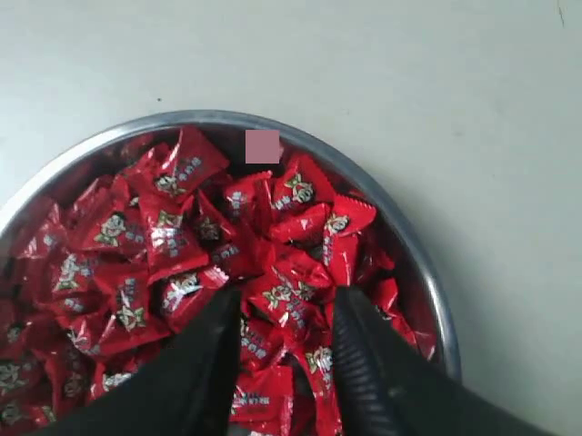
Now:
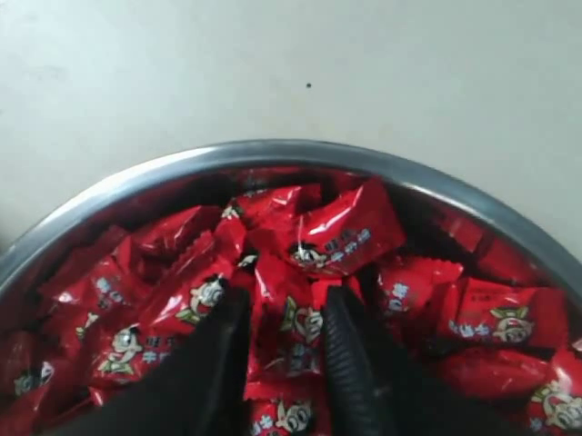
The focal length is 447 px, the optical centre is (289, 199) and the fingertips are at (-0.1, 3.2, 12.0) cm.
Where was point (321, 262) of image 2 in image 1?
[174, 183]
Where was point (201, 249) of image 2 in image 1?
[101, 198]
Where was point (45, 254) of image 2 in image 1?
[8, 233]
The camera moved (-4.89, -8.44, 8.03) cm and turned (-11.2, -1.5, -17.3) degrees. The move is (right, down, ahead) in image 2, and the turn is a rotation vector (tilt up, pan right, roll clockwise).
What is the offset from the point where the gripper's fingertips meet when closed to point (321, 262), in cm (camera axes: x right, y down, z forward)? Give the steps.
Match in image 1: (174, 183)
Lens distortion: small
Without the rotation = (174, 183) rotated by (11.2, 1.5, 17.3) degrees = (206, 62)
Shift in y = 62 − 262 = -200 px
Pixels from centre = 62 − 199 = -137 px
Depth = (focal length × move down − pixels from centre × move ahead) / shift = (447 × (-8.44) − (-137) × 8.03) / (-200) = (-3772.68 − (-1100.11)) / (-200) = -2672.57 / (-200) = 13.4 cm
Right of the camera = (x − centre x) × depth / focal length = (321 − 289) × 13.4 / 447 = 1.0 cm
Down from the camera = (y − centre y) × depth / focal length = (262 − 199) × 13.4 / 447 = 1.9 cm
Offset = (right, down, depth) − fingertips = (1.0, 1.9, 13.4) − (-0.1, 3.2, 12.0) = (1.1, -1.3, 1.4) cm
Between the fingers? no
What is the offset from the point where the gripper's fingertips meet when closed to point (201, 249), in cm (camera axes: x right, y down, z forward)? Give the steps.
Match in image 1: (101, 198)
Lens distortion: small
Without the rotation = (101, 198) rotated by (11.2, 1.5, 17.3) degrees = (131, 55)
Shift in y = 55 − 249 = -194 px
Pixels from centre = 55 − 199 = -144 px
Depth = (focal length × move down − pixels from centre × move ahead) / shift = (447 × (-8.44) − (-144) × 8.03) / (-194) = (-3772.68 − (-1156.32)) / (-194) = -2616.36 / (-194) = 13.5 cm
Right of the camera = (x − centre x) × depth / focal length = (201 − 289) × 13.5 / 447 = -2.7 cm
Down from the camera = (y − centre y) × depth / focal length = (249 − 199) × 13.5 / 447 = 1.5 cm
Offset = (right, down, depth) − fingertips = (-2.7, 1.5, 13.5) − (-0.1, 3.2, 12.0) = (-2.6, -1.7, 1.5) cm
Between the fingers? no
